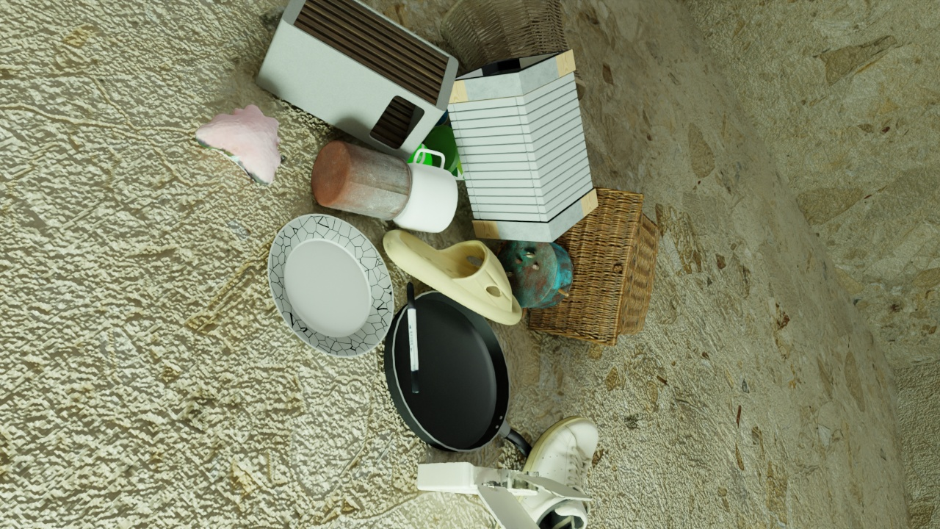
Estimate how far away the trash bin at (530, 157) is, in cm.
102.7
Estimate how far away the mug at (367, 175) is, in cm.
90.9
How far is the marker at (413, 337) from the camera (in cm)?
88.1
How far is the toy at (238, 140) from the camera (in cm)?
81.0
